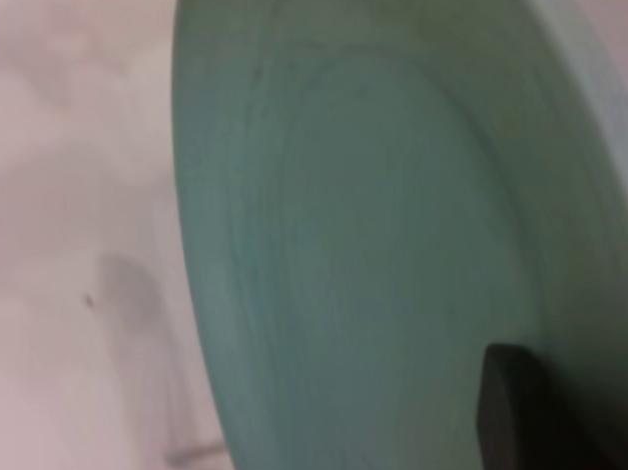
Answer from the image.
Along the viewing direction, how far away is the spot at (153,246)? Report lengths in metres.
0.399 m
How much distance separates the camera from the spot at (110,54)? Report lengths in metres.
0.439 m
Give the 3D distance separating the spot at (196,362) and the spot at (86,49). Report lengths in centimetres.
23.4 cm
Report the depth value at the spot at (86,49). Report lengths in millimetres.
432 mm
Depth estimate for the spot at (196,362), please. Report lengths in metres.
0.383 m
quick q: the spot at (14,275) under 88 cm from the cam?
yes
